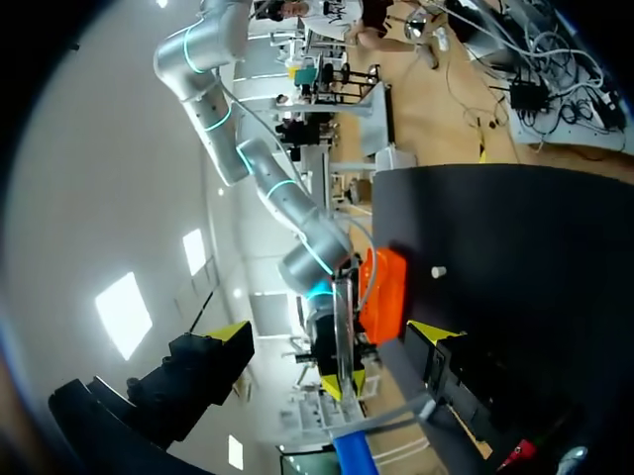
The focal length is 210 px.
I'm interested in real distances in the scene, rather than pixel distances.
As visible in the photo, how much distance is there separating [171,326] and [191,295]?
73.4 centimetres

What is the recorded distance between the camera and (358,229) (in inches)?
130.83

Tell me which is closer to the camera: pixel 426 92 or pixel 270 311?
pixel 426 92

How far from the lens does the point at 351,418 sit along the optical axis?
335.0 cm

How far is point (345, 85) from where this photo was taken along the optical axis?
2943 millimetres

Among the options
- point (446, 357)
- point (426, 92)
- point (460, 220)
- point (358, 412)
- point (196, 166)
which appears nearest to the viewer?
point (446, 357)

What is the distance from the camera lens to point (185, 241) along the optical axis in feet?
8.29

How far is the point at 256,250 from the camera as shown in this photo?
5.15m

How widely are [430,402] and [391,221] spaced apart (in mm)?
531

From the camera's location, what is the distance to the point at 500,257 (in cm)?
24.0

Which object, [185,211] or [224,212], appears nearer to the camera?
[185,211]

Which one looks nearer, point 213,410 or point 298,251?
point 298,251

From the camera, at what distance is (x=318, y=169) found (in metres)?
1.94

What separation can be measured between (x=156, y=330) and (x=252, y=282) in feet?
12.56

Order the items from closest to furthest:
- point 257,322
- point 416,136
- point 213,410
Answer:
1. point 416,136
2. point 213,410
3. point 257,322

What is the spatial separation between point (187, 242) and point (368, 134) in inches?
112.74

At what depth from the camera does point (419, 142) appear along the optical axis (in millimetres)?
1469

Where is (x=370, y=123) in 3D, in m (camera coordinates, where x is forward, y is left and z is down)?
(2.101, -0.500, -1.448)

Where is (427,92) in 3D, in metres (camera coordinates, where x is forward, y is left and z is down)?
(1.181, -0.783, -1.224)

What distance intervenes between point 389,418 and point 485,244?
0.41 meters

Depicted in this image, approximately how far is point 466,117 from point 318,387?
3556 millimetres

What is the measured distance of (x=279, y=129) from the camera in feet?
12.58

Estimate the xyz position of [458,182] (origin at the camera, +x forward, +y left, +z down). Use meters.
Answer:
(0.317, -0.237, -0.119)
